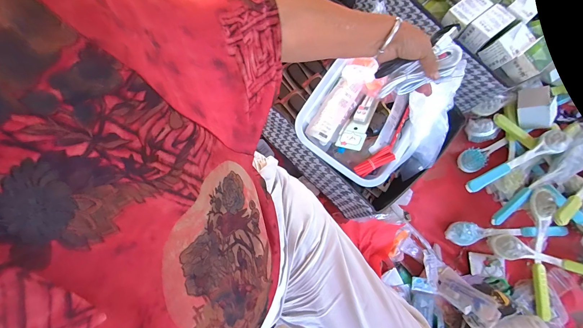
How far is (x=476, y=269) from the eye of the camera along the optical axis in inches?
30.23

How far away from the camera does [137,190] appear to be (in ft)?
0.443

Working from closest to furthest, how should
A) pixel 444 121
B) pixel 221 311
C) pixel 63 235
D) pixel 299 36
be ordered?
pixel 63 235 → pixel 221 311 → pixel 299 36 → pixel 444 121

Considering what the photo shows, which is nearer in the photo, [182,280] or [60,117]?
[60,117]

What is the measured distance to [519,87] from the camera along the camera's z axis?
2.705ft

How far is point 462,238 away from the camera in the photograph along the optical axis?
0.763 metres

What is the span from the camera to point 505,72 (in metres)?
0.560

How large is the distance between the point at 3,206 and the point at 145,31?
94 millimetres

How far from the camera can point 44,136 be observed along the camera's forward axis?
0.332 ft

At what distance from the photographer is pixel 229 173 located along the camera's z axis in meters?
0.210

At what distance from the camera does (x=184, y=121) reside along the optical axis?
0.151 metres

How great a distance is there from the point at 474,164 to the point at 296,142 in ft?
1.919

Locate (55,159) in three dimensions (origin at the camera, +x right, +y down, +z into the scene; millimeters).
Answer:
(-94, -2, 106)

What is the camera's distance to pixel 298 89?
682mm

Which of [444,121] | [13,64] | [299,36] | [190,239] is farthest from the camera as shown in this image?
[444,121]

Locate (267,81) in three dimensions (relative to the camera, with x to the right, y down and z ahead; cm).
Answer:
(-2.4, -8.4, 27.3)

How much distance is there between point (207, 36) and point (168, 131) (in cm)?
8.5

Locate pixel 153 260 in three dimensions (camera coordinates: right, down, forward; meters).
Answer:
(-0.078, 0.055, 0.152)

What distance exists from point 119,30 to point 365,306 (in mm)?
384

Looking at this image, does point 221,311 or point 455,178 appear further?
point 455,178

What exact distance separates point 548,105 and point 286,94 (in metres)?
0.729

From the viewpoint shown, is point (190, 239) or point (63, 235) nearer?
point (63, 235)

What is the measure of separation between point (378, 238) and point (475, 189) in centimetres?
28.8
